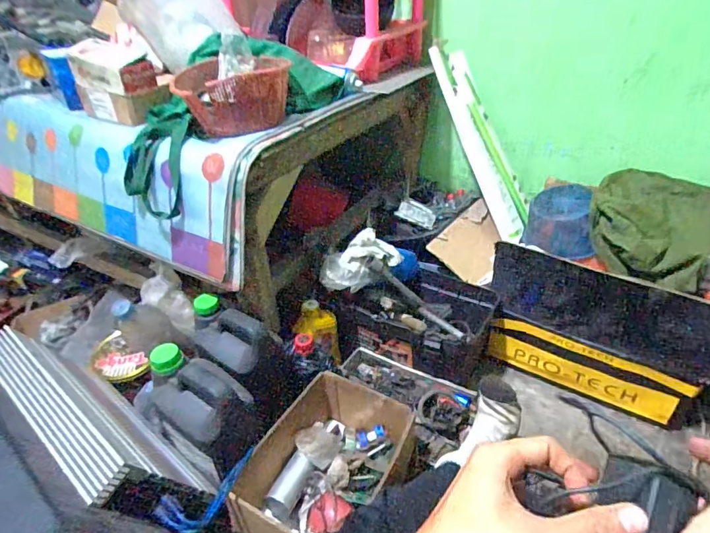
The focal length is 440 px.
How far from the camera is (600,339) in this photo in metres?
0.911

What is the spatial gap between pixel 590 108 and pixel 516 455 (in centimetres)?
103.4

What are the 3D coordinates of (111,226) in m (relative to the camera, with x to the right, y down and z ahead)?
(-0.476, -0.078, 0.859)

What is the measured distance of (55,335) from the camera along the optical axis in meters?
1.201

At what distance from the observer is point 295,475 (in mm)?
777

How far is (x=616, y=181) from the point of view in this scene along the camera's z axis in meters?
1.018

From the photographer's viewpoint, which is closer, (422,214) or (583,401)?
(583,401)

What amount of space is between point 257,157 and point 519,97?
2.512ft

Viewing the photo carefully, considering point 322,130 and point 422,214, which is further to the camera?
point 422,214

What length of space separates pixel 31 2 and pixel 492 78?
115.7cm

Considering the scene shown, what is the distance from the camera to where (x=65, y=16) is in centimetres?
109.0

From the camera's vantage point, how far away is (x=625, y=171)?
1.034 meters

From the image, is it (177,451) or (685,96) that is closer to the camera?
(177,451)

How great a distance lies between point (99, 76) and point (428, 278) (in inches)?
31.78

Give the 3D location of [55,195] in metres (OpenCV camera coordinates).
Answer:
(-0.632, -0.149, 0.928)

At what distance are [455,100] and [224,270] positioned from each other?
0.693 metres

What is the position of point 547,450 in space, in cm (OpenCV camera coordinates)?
(12.5, 12.0, 28.6)

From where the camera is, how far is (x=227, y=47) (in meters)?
0.765

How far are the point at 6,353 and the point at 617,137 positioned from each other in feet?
4.241

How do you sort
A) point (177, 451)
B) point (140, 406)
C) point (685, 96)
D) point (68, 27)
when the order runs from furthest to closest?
1. point (68, 27)
2. point (685, 96)
3. point (140, 406)
4. point (177, 451)

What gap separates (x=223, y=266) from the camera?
77.8 centimetres

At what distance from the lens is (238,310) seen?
806mm

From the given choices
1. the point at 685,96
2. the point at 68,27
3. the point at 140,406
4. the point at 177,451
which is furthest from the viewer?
the point at 68,27
